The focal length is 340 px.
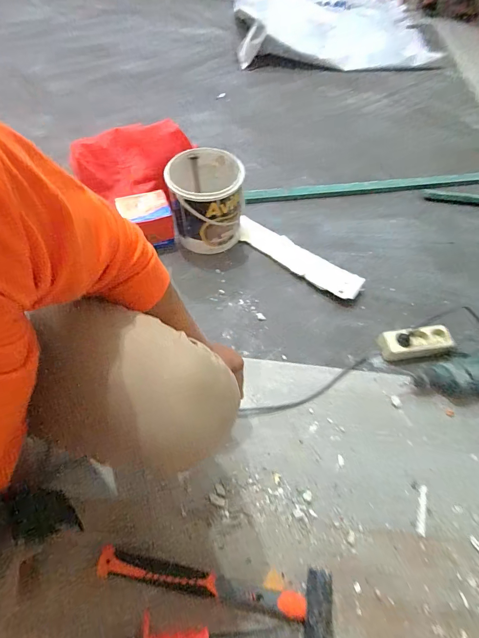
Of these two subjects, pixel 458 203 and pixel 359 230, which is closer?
pixel 359 230

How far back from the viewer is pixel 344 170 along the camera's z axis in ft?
3.835

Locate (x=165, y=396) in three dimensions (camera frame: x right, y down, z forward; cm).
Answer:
(-7.2, 7.5, 33.5)

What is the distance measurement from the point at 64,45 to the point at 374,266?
1.709 metres

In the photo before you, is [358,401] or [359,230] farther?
[359,230]

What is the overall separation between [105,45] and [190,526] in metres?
1.932

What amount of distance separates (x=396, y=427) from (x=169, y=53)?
177.5cm

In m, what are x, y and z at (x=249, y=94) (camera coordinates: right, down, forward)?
(0.038, -0.902, 1.382)

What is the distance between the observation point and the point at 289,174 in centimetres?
115.9

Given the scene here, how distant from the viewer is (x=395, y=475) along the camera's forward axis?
25.69 inches

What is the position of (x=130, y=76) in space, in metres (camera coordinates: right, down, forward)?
(-0.444, -0.991, 1.408)

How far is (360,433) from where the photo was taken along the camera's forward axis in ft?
2.281

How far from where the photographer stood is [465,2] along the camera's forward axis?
6.265ft

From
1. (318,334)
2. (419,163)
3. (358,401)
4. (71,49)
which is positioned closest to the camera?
(358,401)

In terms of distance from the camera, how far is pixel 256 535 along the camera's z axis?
1.920 feet

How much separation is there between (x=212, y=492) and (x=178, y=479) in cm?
6.8

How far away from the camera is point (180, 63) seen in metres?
1.505

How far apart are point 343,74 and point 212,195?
1.238 meters

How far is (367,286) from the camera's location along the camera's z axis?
2.931 ft

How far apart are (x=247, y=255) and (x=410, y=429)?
1.832 feet

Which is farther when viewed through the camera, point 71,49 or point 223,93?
point 71,49

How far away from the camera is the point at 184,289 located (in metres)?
0.861

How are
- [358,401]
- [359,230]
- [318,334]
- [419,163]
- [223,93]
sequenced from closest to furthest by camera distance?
[358,401] < [318,334] < [359,230] < [419,163] < [223,93]
